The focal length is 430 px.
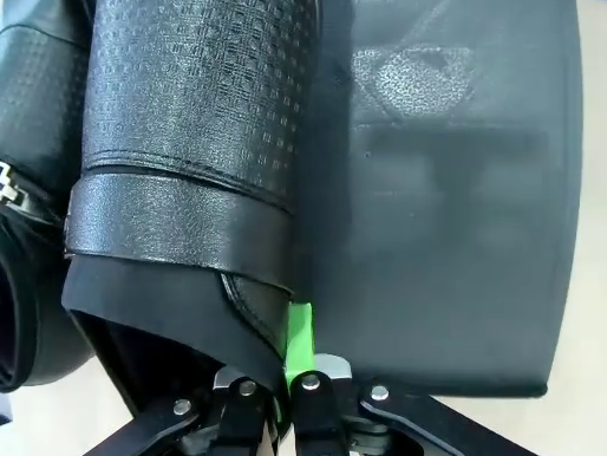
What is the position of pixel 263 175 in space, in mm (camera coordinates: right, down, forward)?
(-10, -13, 108)

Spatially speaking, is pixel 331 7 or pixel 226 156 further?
pixel 331 7

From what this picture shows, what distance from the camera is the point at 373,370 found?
225 mm

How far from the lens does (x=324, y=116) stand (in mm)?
198

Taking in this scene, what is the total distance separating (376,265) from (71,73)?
0.626 feet

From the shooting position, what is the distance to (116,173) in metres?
0.096

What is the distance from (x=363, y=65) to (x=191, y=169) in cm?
12.0

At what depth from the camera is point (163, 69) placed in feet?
0.319

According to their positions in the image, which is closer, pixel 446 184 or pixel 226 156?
pixel 226 156

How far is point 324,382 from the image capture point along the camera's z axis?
0.364ft

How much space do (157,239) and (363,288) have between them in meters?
0.140

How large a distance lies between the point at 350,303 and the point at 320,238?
0.123 ft

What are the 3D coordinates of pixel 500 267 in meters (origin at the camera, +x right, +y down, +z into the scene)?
(0.096, 0.020, 0.194)

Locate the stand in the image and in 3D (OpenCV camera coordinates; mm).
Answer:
[455,160], at (70, -31, 187)

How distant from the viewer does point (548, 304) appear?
0.626 feet

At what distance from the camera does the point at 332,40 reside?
18.6 cm

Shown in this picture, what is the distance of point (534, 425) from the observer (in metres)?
0.257

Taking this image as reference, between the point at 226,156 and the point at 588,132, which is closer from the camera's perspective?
the point at 226,156
